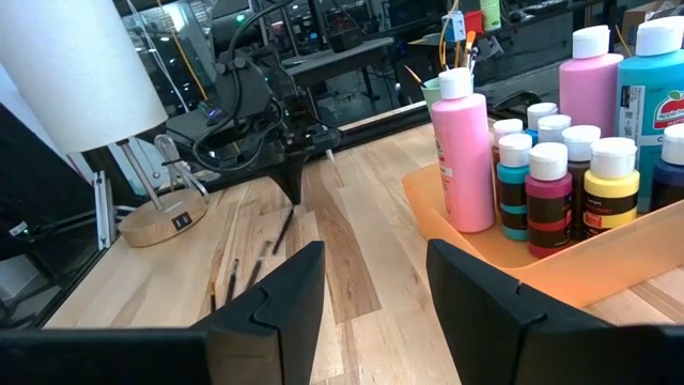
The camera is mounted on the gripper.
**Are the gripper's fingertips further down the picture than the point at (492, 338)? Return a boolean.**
false

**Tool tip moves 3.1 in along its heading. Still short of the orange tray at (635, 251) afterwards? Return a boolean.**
true

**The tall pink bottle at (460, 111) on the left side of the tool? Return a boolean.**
false

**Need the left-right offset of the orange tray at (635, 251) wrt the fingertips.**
18.8 cm right

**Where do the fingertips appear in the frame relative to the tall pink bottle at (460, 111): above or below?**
below

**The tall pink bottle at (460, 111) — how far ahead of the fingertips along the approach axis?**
about 21.5 cm

